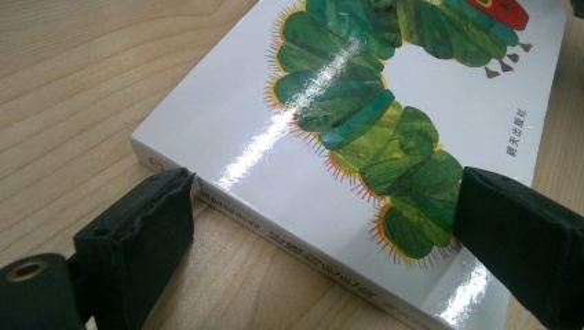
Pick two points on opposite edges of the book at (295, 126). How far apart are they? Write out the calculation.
Actual size ≈ 13.4 cm
Edge pixels: (162, 100), (532, 174)
Apparent size = √((532 - 162)² + (174 - 100)²) = 377 px
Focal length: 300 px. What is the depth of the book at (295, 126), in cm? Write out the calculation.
Distance = focal length · actual size / apparent size = 300 · 13.4 / 377 = 10.7 cm
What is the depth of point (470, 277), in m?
0.09
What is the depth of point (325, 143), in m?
0.10
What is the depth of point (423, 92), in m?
0.12
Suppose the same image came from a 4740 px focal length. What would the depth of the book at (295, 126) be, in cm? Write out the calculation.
Distance = focal length · actual size / apparent size = 4740 · 13.4 / 377 = 168.5 cm
